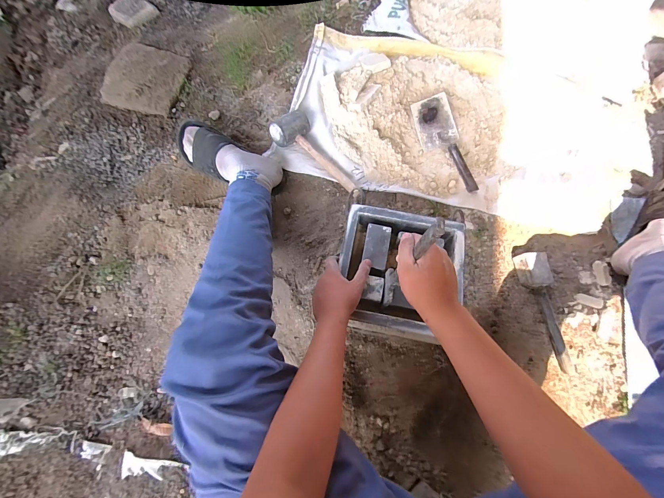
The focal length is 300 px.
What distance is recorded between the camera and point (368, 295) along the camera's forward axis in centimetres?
58.0

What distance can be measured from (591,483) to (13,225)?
1249 millimetres

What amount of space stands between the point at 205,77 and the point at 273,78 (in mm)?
199

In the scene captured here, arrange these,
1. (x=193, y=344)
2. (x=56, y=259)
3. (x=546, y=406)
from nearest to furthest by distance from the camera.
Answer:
(x=546, y=406), (x=193, y=344), (x=56, y=259)

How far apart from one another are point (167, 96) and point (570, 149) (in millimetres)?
1113

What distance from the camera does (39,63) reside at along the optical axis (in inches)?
42.53

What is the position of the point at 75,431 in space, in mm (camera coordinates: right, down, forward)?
(-508, 363, 595)

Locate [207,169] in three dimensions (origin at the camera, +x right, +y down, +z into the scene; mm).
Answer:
(-313, -200, 757)

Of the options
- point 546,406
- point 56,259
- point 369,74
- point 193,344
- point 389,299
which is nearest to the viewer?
point 546,406

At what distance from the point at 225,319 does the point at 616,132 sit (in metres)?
1.09

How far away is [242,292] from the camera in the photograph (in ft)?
1.54

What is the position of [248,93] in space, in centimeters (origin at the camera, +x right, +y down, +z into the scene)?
(-24.8, -46.3, 89.3)

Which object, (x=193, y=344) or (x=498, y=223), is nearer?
(x=193, y=344)

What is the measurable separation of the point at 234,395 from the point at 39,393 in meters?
0.55

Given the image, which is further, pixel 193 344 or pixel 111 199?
pixel 111 199

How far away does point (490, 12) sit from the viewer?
0.98 m

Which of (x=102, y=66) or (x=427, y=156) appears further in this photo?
(x=102, y=66)

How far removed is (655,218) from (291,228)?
830 millimetres

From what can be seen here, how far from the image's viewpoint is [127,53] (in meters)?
0.86

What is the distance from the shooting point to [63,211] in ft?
2.40

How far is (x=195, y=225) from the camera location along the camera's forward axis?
753 mm

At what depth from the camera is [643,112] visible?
86.6cm

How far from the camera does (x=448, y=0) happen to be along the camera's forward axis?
993mm
